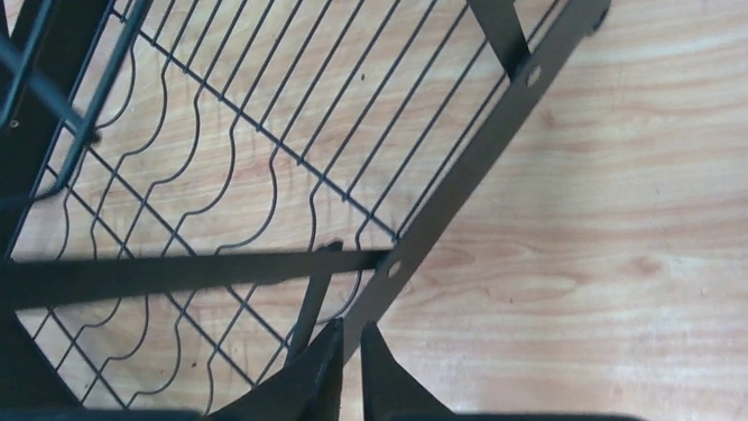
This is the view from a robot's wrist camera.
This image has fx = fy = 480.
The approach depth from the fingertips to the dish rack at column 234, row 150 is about eighteen centimetres.
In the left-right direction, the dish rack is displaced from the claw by eight centimetres to the left.
